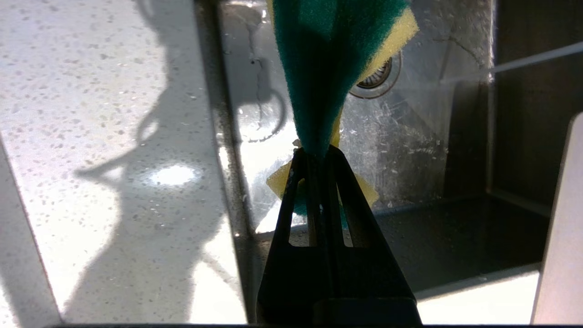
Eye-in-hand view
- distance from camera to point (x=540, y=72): 43.0 centimeters
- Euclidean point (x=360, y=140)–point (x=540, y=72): 27.6 centimeters
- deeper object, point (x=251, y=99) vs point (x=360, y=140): Point (x=360, y=140)
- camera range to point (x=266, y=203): 44.2 centimeters
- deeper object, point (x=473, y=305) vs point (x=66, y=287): Point (x=473, y=305)
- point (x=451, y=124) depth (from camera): 53.2 centimeters
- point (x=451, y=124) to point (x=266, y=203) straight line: 36.3 centimeters
